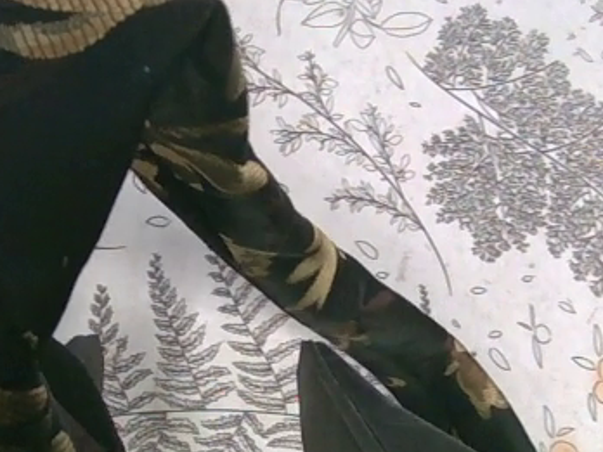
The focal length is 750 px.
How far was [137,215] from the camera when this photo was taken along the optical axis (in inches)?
8.00

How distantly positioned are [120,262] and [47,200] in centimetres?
13.2

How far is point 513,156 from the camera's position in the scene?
270 millimetres

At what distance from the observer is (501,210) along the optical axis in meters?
0.26

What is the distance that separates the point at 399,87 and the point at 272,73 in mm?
46

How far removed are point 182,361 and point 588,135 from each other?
0.581 feet

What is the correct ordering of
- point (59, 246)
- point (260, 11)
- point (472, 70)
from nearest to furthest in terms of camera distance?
1. point (59, 246)
2. point (260, 11)
3. point (472, 70)

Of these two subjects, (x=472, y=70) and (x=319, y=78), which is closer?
(x=319, y=78)

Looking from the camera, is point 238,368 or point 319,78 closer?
point 238,368

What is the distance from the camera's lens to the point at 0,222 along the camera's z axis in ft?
0.22

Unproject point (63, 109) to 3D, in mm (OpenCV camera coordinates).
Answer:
(-23, -11, 70)

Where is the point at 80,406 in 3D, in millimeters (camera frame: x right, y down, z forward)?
(-36, 29, 117)

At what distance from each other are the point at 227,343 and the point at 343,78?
9.4 centimetres

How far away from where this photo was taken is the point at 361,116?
24.4cm

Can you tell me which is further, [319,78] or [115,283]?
[319,78]

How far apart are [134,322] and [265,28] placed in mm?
100

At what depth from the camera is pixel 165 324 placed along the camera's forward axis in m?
0.20

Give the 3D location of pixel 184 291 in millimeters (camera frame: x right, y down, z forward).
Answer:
(-33, 18, 206)

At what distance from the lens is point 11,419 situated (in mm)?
73

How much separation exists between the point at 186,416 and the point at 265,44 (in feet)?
0.38

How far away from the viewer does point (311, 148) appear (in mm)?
233

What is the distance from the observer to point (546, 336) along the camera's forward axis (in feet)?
0.86

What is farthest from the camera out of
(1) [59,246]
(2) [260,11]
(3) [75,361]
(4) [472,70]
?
(4) [472,70]
